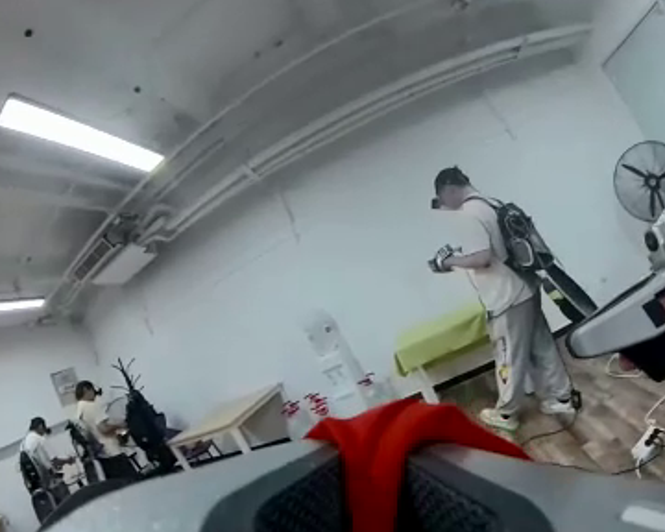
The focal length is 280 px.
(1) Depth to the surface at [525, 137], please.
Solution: 2.51m from the camera.
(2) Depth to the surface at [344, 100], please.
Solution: 2.91m from the camera.
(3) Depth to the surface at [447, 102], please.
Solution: 2.76m from the camera.
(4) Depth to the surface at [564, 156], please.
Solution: 2.37m from the camera.
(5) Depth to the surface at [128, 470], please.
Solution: 2.30m from the camera.
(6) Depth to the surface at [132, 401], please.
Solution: 2.51m from the camera.
